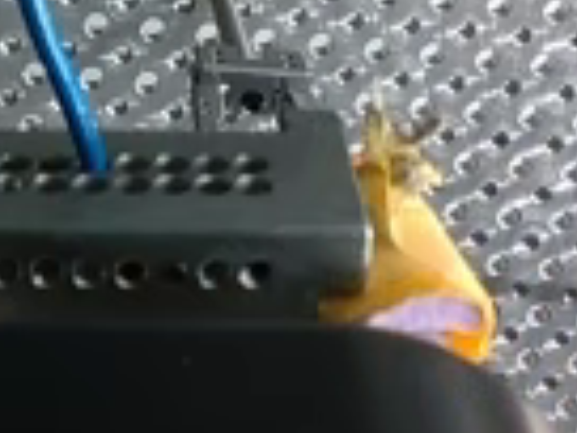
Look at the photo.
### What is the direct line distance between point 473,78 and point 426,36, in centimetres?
approx. 2.4cm

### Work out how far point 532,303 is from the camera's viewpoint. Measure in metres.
approx. 0.511m

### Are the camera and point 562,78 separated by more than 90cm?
nope

